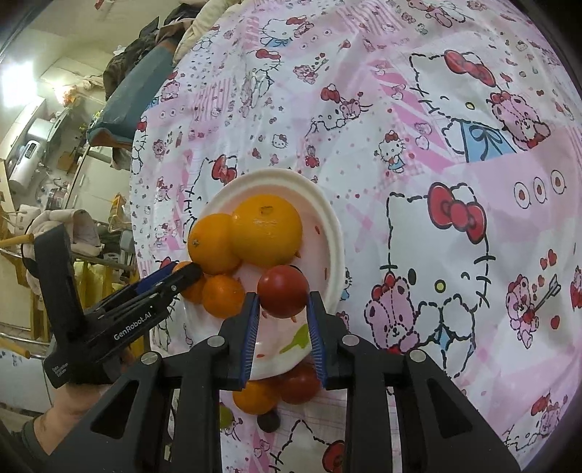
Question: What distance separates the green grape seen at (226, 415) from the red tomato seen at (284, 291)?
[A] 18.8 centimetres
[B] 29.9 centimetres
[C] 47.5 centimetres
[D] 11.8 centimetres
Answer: [A]

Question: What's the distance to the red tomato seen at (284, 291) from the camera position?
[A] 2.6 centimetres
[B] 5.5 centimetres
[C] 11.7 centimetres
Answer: [C]

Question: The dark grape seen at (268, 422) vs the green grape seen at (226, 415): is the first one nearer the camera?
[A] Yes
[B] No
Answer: [A]

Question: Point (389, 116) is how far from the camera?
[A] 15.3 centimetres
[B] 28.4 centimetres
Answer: [A]

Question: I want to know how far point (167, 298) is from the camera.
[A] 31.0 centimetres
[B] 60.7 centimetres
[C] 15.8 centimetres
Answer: [C]

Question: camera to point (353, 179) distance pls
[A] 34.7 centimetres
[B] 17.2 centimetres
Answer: [B]

